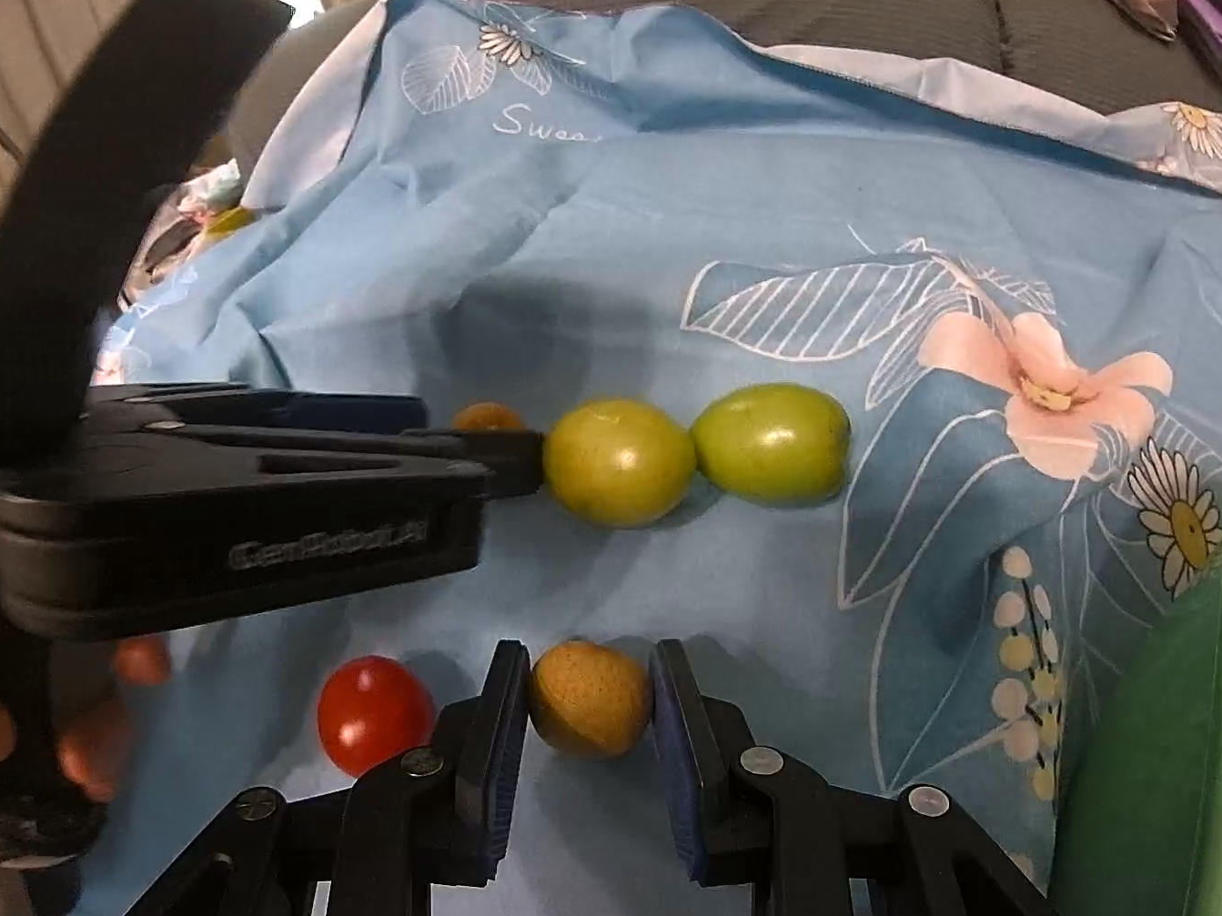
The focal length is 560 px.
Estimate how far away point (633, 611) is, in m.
0.14
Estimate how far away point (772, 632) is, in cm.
13.3
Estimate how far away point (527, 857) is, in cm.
11.2
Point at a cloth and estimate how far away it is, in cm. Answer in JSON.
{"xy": [544, 210], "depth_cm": 26.1}
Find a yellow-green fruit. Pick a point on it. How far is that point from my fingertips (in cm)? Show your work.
Where the fingertips would meet: pixel (594, 666), depth ≈ 12.9 cm
Yellow-green fruit: pixel (615, 460), depth ≈ 13.6 cm
Ahead = object depth - fingertip depth = 13.6 - 12.9 = 0.7 cm
Right of the fingertips ≈ 0.5 cm
Down from the fingertips ≈ -4.9 cm
Total distance = sqrt(ahead^2 + right^2 + down^2) = sqrt(0.7^2 + 0.5^2 + (-4.9)^2) = 5.0 cm
